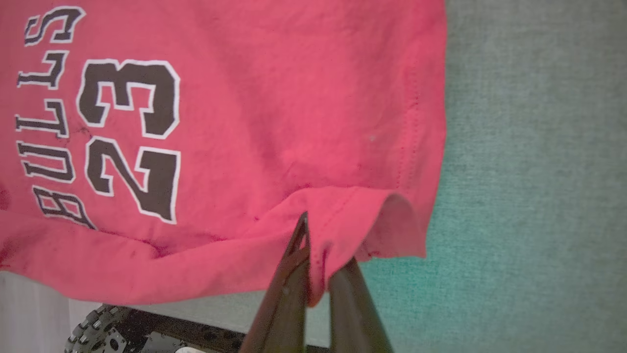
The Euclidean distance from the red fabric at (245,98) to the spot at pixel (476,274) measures 0.145 m.
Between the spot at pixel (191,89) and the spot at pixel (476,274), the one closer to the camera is the spot at pixel (476,274).
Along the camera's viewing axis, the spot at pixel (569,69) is 0.090 m out.
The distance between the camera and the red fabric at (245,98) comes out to 0.128 m.
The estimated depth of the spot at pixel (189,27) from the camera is 0.132 m.
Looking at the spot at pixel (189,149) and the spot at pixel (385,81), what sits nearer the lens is the spot at pixel (385,81).
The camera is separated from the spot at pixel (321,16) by 0.112 m.
